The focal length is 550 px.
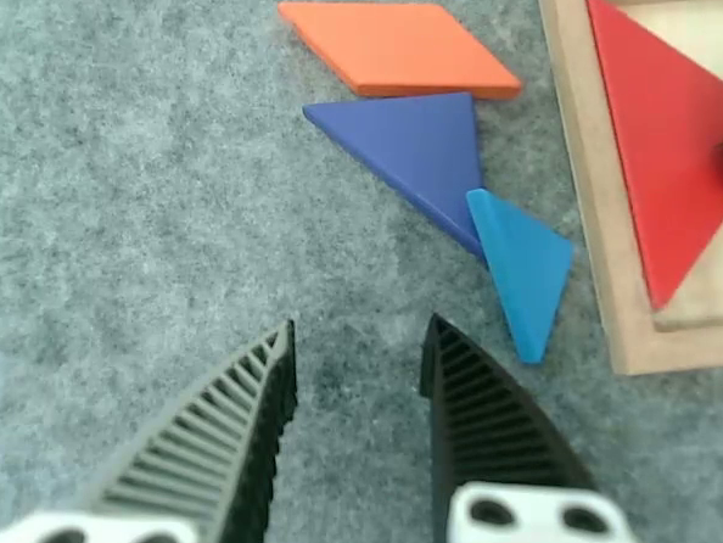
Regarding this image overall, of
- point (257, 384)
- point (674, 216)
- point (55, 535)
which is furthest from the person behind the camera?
point (674, 216)

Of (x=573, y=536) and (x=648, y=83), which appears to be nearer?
(x=573, y=536)

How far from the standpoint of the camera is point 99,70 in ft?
0.531

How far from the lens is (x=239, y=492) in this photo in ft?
0.274

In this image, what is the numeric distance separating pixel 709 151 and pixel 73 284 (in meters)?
0.175

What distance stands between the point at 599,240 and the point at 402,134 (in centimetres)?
6.0

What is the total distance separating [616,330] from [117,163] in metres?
0.143

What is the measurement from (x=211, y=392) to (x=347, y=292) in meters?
0.054

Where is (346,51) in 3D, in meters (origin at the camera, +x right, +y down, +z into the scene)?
(-0.004, -0.063, 0.158)

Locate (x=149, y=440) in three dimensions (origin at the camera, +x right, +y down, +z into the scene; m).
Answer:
(-0.036, 0.028, 0.092)

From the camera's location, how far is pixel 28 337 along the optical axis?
146mm

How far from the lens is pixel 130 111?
6.28 inches

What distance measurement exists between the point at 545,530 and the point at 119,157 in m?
0.142

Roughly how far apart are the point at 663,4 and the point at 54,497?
218 mm

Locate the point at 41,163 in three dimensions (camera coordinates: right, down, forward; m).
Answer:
(-0.091, -0.031, 0.156)

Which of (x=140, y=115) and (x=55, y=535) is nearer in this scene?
(x=55, y=535)

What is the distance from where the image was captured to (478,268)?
15.1cm

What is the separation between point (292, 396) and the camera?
0.125m

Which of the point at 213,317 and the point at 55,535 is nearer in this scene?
the point at 55,535

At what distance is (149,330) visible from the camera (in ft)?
0.480

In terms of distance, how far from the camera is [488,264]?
14.5 centimetres

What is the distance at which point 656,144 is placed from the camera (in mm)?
150

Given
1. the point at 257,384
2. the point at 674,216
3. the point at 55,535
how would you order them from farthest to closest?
1. the point at 674,216
2. the point at 257,384
3. the point at 55,535
